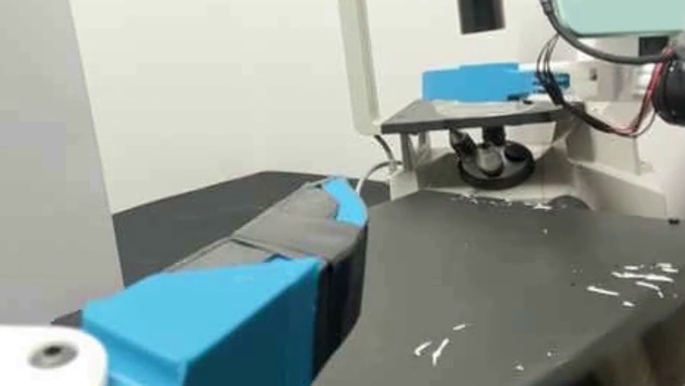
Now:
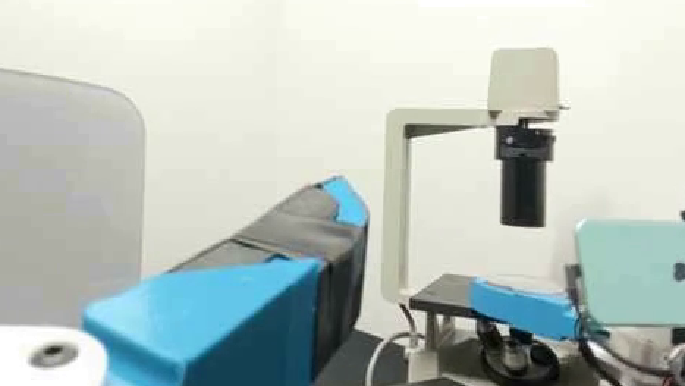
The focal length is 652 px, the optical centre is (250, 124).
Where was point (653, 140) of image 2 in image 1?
out of view
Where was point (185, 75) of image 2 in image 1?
out of view
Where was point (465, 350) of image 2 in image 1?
[442, 164]
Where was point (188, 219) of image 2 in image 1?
[158, 103]
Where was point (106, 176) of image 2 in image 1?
[34, 51]
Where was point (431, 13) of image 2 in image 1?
out of view
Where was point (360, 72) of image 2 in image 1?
out of view
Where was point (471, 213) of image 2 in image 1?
[435, 38]
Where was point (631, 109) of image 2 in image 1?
out of view
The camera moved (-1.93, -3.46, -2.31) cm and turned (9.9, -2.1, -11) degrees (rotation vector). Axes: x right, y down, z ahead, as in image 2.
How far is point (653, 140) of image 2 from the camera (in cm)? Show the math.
Match in image 1: out of view, so can't triangulate
Depth by eye ≈ 80.8 cm
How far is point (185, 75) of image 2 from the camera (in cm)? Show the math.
Match in image 1: out of view, so can't triangulate
Depth by eye ≈ 119.0 cm
